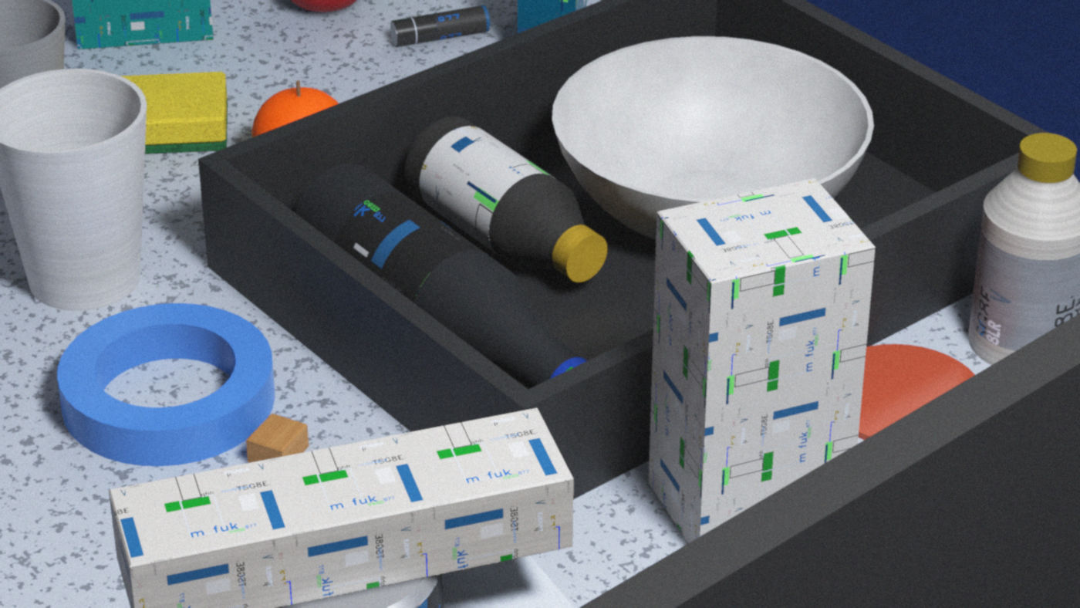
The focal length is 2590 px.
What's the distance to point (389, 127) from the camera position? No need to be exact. 1.5 meters
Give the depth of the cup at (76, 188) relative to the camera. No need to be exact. 1.4 meters
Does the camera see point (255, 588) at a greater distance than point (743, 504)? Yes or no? no
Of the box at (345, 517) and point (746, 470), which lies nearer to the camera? the box at (345, 517)
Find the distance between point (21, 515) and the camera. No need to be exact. 1.3 meters
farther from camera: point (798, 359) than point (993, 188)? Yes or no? no
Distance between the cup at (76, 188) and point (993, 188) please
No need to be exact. 0.5 meters
